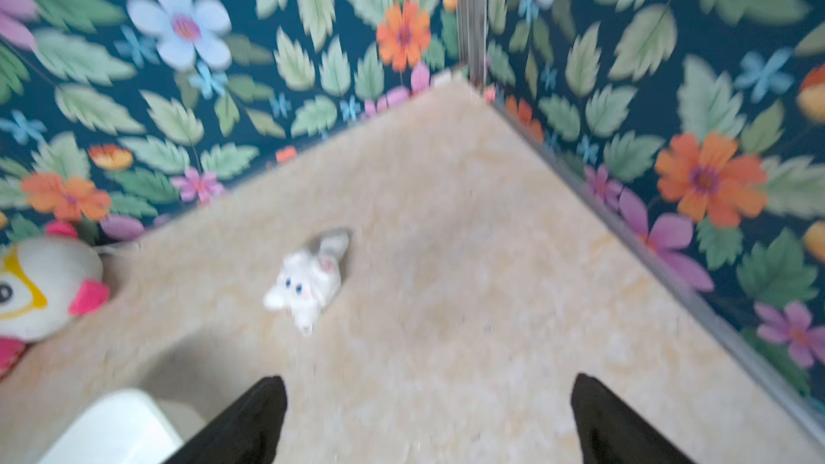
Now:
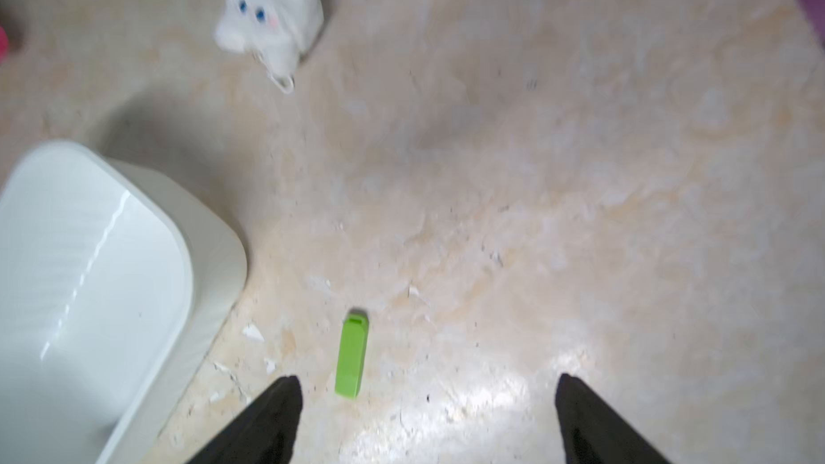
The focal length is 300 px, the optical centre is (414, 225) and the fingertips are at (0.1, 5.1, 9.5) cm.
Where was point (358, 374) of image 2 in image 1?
out of view
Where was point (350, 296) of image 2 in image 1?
out of view
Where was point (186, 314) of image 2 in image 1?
out of view
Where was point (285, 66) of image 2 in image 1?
[309, 319]
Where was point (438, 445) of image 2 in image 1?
out of view
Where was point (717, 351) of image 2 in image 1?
out of view
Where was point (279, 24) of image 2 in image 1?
[310, 294]
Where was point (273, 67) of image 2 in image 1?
[300, 320]
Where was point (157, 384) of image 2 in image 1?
out of view
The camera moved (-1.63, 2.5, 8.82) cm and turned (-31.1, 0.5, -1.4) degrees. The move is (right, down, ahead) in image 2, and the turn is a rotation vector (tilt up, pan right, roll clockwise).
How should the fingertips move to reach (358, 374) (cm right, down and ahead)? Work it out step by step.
Same point in image 1: out of view, so can't triangulate
Depth by eye ≈ 23.2 cm
Right of the camera ≈ -4.3 cm
Down from the camera ≈ 10.7 cm
Offset = (right, down, depth) - fingertips = (-4.3, 10.7, 23.2) - (0.1, 5.1, 9.5) = (-4.4, 5.6, 13.7) cm
Would closing now pinch that exact spot? no
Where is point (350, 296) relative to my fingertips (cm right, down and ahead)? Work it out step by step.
Same point in image 1: out of view, so can't triangulate
Depth by eye ≈ 24.0 cm
Right of the camera ≈ -5.1 cm
Down from the camera ≈ 5.3 cm
Offset = (right, down, depth) - fingertips = (-5.1, 5.3, 24.0) - (0.1, 5.1, 9.5) = (-5.2, 0.2, 14.5) cm
Would closing now pinch that exact spot? no
